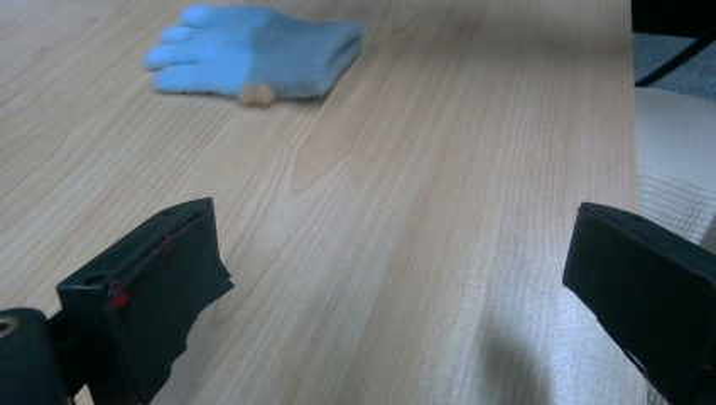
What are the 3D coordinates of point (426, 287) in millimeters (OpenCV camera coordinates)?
(23, 29, 125)

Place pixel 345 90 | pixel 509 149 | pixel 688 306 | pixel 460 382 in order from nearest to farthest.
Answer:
pixel 688 306 < pixel 460 382 < pixel 509 149 < pixel 345 90

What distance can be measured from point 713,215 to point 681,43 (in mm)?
1145

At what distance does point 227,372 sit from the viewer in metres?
0.113

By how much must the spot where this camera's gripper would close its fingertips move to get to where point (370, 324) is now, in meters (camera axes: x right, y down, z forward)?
(-0.006, 0.032, 0.005)

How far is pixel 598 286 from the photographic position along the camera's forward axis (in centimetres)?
8.1

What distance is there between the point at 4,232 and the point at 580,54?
11.39 inches

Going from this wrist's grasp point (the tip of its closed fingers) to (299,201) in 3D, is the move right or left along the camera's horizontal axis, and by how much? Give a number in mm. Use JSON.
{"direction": "left", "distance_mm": 34}

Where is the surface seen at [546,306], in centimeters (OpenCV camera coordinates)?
(6.1, 3.4, 11.9)

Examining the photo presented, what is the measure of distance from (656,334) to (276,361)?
9.7cm

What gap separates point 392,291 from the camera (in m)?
0.125

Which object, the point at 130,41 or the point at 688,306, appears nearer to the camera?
the point at 688,306

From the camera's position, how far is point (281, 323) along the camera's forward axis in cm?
12.1

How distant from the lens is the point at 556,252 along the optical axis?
0.130 meters

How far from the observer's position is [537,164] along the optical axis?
0.155m

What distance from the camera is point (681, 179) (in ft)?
0.544

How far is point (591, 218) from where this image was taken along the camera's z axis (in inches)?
3.18

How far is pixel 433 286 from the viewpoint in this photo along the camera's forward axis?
125 mm

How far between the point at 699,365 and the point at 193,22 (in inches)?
10.68

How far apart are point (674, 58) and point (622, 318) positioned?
4.214ft

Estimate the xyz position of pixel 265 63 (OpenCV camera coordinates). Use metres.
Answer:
(-0.048, -0.073, 0.191)

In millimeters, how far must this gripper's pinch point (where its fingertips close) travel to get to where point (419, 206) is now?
36

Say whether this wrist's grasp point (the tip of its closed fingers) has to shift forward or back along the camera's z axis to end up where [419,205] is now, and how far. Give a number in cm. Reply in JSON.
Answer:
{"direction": "forward", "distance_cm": 3.3}

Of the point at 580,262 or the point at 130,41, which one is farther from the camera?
the point at 130,41

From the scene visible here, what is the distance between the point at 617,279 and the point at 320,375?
0.083 meters

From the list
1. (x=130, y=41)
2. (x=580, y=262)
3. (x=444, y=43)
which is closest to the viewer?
(x=580, y=262)
